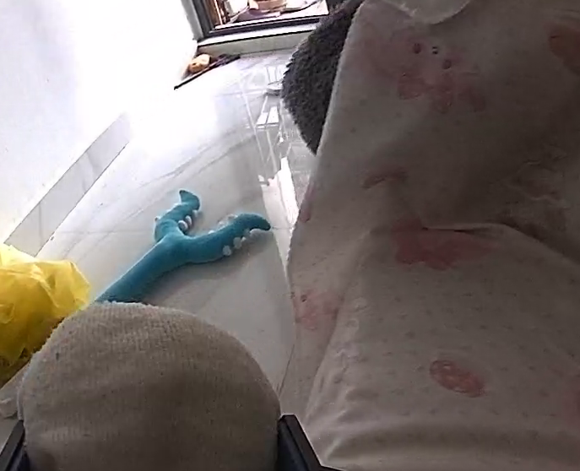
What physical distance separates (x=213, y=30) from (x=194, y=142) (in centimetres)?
101.2

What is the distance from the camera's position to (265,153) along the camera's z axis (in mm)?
1369

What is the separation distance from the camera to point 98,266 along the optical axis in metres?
1.085

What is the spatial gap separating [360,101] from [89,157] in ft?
4.221

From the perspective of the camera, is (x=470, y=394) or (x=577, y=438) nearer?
(x=577, y=438)

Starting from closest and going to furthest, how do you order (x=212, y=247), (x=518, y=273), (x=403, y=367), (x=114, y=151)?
(x=403, y=367) < (x=518, y=273) < (x=212, y=247) < (x=114, y=151)

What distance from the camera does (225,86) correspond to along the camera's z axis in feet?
6.066

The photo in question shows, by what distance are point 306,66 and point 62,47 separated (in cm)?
123.1

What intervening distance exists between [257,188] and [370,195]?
0.945 metres

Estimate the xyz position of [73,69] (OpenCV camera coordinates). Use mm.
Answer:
(-594, -494, 1350)

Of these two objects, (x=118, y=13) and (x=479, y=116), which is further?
(x=118, y=13)

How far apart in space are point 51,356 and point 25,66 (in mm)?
1300

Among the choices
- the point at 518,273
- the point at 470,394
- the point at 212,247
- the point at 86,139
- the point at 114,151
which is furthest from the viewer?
the point at 114,151

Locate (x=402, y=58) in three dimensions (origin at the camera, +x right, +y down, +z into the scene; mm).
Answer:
(64, -95, 266)

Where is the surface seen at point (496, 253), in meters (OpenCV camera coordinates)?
(0.119, 0.007, 0.279)

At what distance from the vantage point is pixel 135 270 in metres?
0.979

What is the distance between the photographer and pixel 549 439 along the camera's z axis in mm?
183

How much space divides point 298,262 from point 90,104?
1.298 metres

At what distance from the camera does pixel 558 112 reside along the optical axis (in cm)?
24.7

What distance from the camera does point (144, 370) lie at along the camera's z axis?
0.098 meters

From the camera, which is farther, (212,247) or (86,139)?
(86,139)

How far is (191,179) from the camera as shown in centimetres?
132.8

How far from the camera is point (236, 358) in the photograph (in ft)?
0.370
